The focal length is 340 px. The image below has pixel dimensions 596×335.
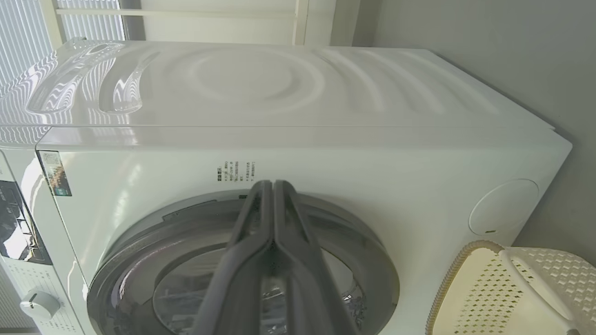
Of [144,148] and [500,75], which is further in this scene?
[500,75]

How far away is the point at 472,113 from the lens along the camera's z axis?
55.9 cm

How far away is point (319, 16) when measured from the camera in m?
1.306

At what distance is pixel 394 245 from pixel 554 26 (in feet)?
1.374

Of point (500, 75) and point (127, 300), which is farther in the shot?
point (500, 75)

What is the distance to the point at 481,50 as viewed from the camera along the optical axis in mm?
703

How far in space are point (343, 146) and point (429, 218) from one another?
7.64 inches

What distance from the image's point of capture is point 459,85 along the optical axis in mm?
678

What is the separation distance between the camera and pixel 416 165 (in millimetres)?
464

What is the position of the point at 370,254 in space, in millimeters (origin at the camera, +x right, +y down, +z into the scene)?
(99, 121, 486)

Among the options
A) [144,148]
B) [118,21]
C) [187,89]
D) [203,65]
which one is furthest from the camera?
[118,21]

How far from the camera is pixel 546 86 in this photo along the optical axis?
0.564 metres

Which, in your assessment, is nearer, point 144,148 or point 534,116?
point 144,148

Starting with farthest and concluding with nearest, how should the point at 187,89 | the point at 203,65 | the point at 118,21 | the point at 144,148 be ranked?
the point at 118,21
the point at 203,65
the point at 187,89
the point at 144,148

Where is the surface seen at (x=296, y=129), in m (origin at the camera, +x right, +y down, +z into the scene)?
(-0.004, -0.052, 0.459)

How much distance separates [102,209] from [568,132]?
67.1 cm

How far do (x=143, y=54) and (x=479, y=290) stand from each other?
0.762 metres

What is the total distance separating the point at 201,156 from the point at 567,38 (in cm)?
56.0

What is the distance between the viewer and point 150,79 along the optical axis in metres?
0.554

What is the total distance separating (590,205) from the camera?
0.497 meters

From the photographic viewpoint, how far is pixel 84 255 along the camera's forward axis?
0.452m

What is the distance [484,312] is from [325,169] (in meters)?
0.418

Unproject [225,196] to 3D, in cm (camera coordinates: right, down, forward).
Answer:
(-9.5, 3.8, 43.0)
